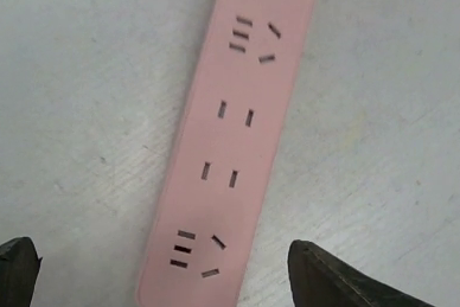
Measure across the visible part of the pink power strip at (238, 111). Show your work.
True span ≈ 4.4 cm
Opposite edges: (187, 98), (282, 123)
Apparent span = √((282 - 187)² + (123 - 98)²) = 98 px
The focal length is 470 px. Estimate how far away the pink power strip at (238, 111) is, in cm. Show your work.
Depth = focal length × true span / apparent span = 470 × 4.4 / 98 = 21.1 cm
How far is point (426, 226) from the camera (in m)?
0.24
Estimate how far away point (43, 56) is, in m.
0.22
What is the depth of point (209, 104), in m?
0.20
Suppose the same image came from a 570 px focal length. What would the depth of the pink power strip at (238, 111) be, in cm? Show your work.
Depth = focal length × true span / apparent span = 570 × 4.4 / 98 = 25.6 cm
